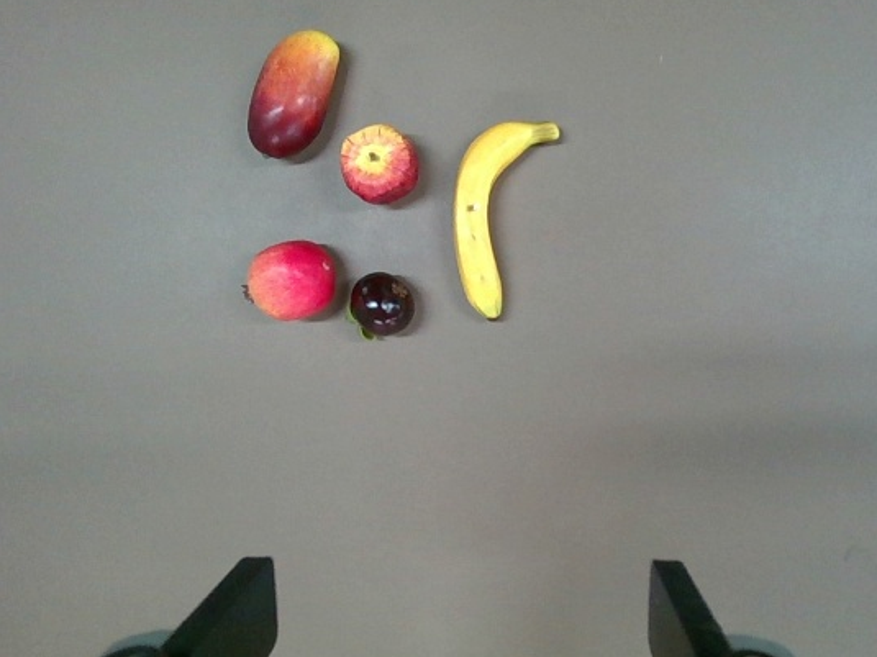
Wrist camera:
The fruit at pixel (297, 74) width? Use millimeters. -> Around 63 mm
What's the depth of the fruit at pixel (297, 74) in this frame? Use millimeters. -> Around 563 mm
Give the 3D distance separating the banana at pixel (499, 148) and the fruit at pixel (297, 74). Use millimeters. -> Around 191 mm
How much does the fruit at pixel (297, 74) measure along its longest side? Use millimeters. -> Around 118 mm
